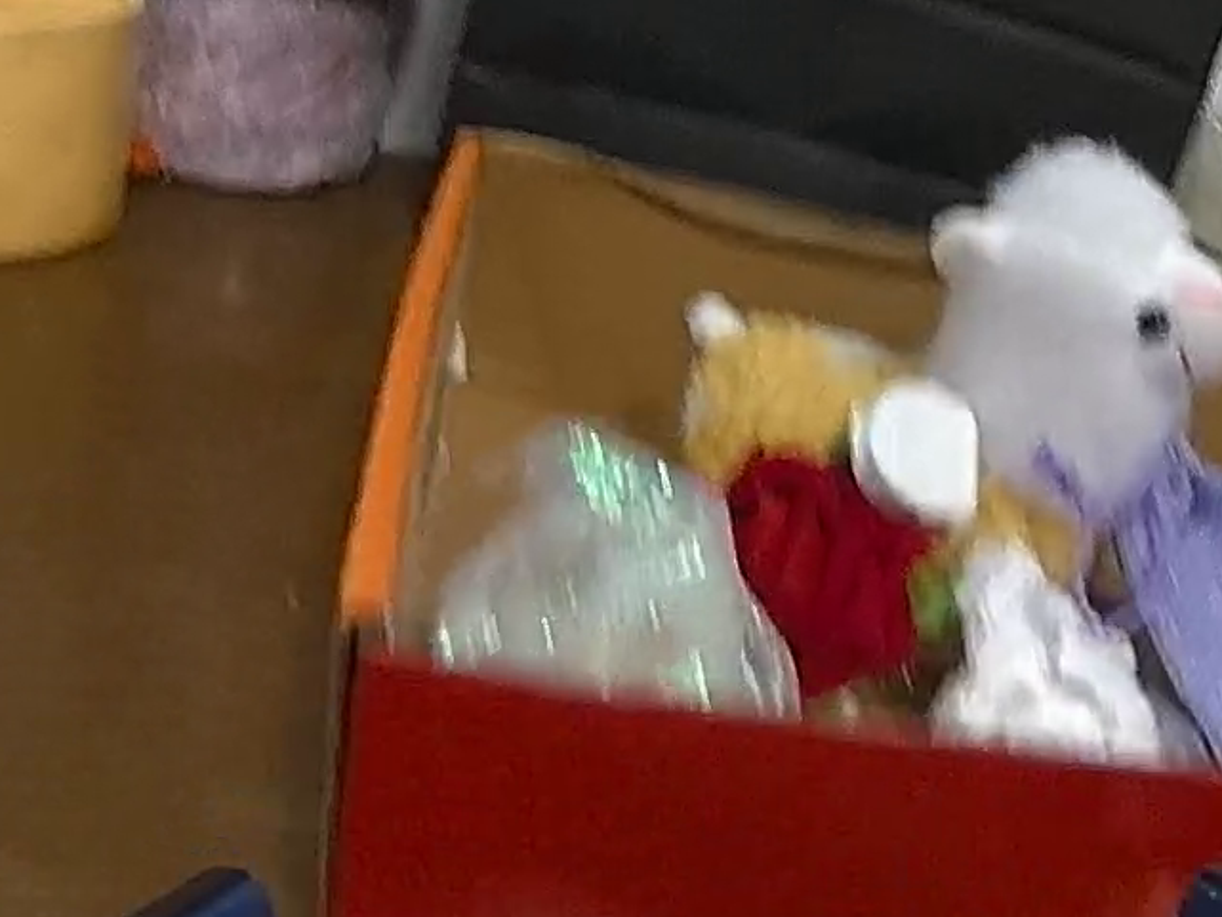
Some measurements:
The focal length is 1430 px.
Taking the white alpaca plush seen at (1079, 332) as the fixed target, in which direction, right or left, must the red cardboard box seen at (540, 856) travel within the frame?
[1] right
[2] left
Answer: 1
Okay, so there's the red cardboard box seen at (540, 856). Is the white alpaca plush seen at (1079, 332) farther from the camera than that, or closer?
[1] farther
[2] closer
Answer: 1
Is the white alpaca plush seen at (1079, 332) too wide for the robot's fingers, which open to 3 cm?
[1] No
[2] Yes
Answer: 2
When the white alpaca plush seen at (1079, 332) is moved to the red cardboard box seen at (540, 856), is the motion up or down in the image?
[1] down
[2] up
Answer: 1
